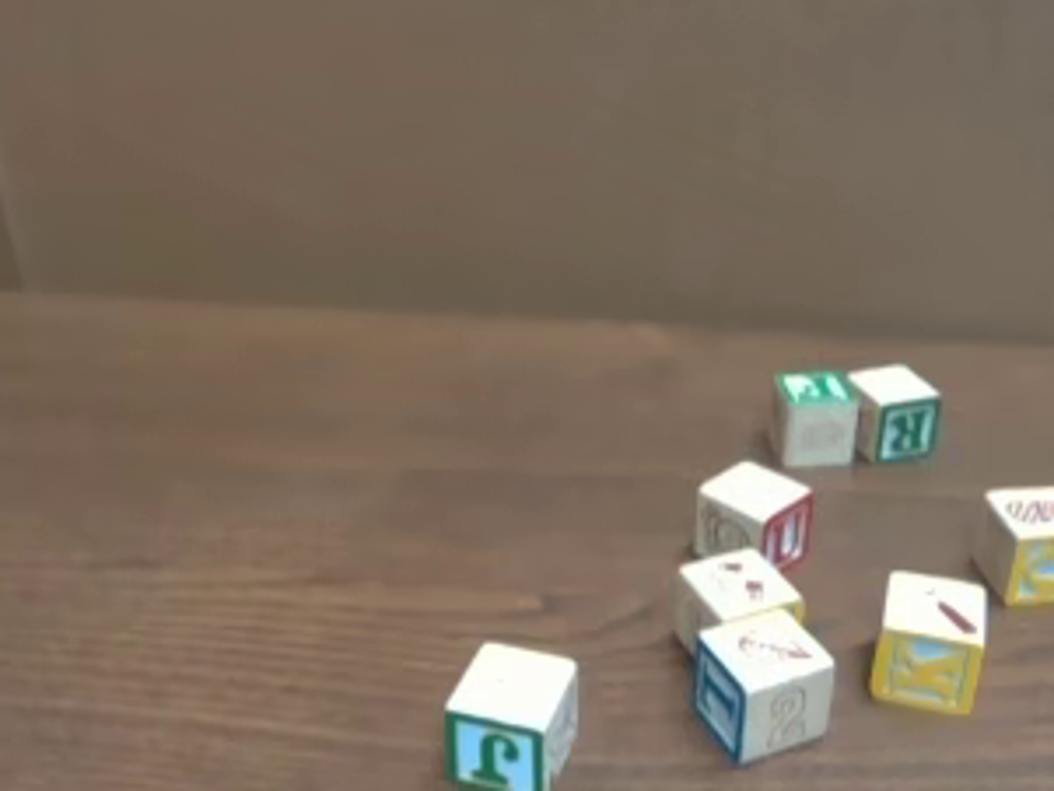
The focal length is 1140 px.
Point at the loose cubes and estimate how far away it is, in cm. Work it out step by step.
Location: (929, 642)
Endpoints: (918, 707), (944, 580)
Size in pixels = √((944 - 918)² + (707 - 580)²) = 130 px
True size ≈ 4.1 cm
Depth = focal length × true size / size in pixels = 1140 × 4.1 / 130 = 36.0 cm
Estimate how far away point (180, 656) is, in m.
0.38
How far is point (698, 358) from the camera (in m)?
0.59
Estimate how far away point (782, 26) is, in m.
0.55
